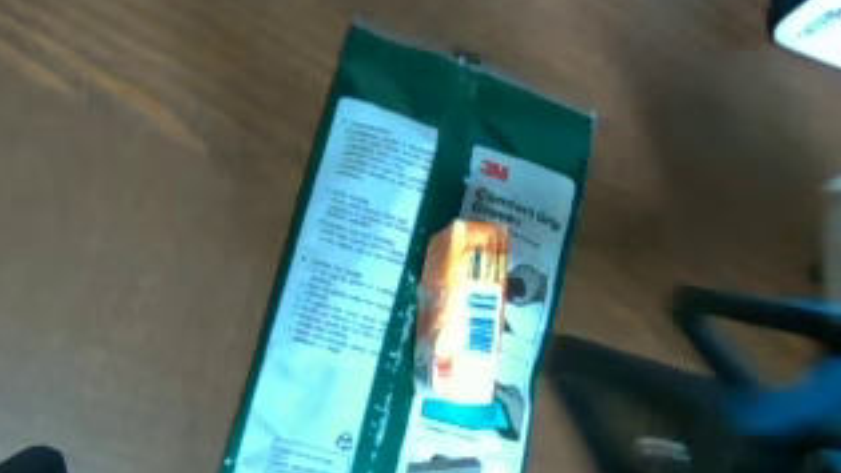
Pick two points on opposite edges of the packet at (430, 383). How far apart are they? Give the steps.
Real span ~ 13.0 cm
Edge pixels: (259, 346), (531, 405)
Span in the image = sqrt((531 - 259)**2 + (405 - 346)**2) = 278 px
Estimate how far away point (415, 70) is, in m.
0.44
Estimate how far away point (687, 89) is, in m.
0.49
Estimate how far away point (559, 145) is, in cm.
45.4
